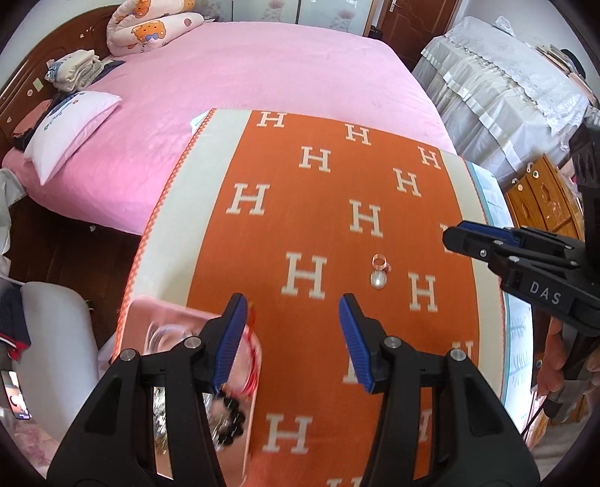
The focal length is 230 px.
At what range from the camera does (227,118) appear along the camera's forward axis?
358 mm

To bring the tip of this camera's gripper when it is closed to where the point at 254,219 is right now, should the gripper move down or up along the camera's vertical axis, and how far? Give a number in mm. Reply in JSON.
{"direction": "up", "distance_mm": 54}

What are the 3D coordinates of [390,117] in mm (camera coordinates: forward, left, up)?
(648, -317, 392)

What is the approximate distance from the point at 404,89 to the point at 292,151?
86.3cm

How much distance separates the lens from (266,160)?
318mm

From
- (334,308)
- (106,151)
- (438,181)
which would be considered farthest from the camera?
(106,151)

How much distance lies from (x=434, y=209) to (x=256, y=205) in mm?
269

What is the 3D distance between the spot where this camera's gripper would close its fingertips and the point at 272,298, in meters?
0.109

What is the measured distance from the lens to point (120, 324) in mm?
190

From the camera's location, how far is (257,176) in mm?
302

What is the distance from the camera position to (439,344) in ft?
0.726

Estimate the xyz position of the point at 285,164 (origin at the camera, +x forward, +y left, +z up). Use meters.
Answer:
(0.318, 0.013, 0.101)

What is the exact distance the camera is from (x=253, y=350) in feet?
0.536

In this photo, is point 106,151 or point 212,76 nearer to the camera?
point 106,151

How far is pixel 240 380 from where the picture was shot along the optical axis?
0.187 meters

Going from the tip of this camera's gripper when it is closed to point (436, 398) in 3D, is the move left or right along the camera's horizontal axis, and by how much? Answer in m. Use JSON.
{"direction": "right", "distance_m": 0.053}

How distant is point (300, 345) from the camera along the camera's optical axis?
0.700 ft

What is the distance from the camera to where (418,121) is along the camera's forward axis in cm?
67.2

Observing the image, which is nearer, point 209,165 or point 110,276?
point 209,165

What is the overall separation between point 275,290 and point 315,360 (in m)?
0.085

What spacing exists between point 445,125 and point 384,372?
1758mm

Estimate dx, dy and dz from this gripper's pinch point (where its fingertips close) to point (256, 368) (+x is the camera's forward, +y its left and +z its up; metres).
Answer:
(0.025, 0.029, -0.068)

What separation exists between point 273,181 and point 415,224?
20.8 centimetres

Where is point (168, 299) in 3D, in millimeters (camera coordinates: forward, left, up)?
(217, 137, -70)

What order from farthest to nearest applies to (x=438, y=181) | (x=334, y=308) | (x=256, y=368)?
(x=438, y=181) > (x=334, y=308) > (x=256, y=368)

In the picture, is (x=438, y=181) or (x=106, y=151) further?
(x=106, y=151)

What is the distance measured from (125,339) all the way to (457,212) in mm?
483
